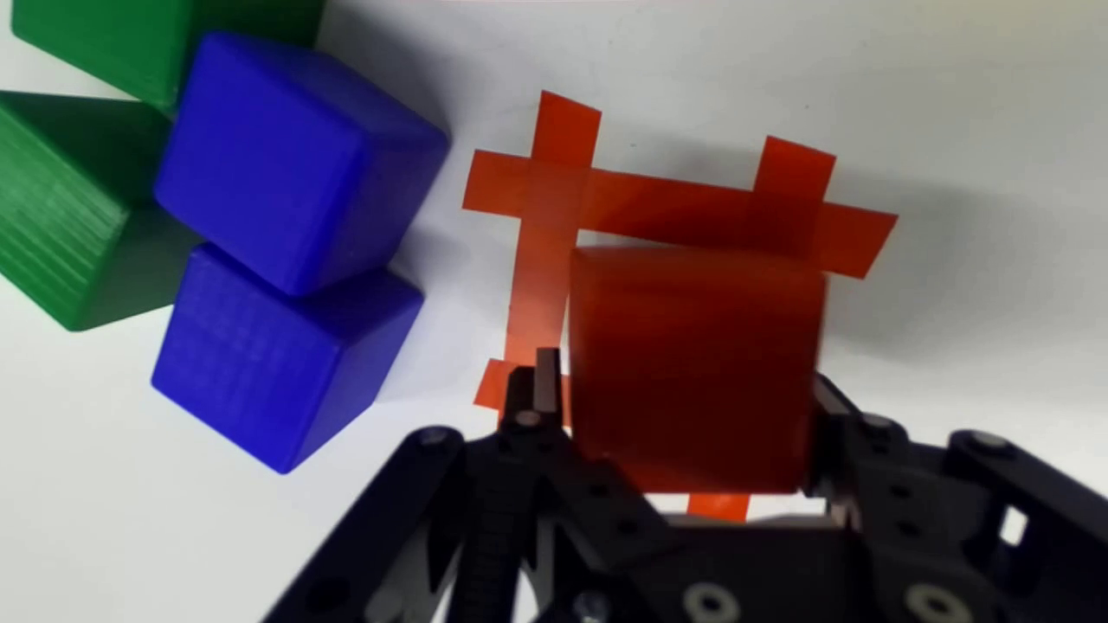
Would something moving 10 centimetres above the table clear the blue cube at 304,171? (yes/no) yes
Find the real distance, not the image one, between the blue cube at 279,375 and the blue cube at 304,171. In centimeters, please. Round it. 5 centimetres
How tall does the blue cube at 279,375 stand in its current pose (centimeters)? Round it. 5 centimetres
